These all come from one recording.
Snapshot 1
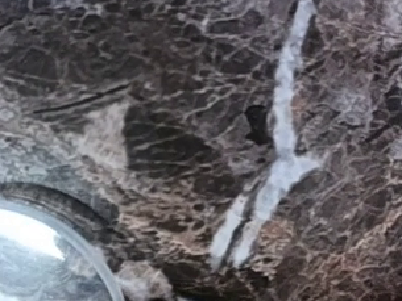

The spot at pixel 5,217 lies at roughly 9.7 cm from the camera.
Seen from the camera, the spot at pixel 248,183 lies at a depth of 9.8 cm.
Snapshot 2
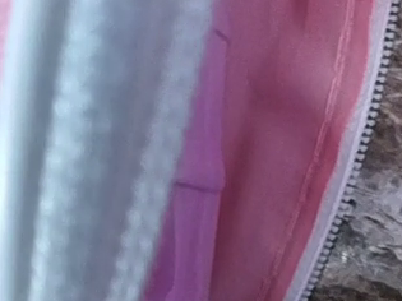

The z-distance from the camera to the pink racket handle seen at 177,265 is 7.0 cm.
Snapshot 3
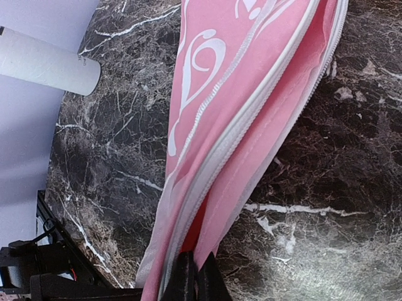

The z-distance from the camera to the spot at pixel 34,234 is 47.3 cm.
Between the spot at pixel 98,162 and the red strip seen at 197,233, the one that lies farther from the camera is the spot at pixel 98,162.
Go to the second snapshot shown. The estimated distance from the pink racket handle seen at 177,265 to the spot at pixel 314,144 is 3.8 cm.
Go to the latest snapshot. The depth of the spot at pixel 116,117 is 28.6 cm.
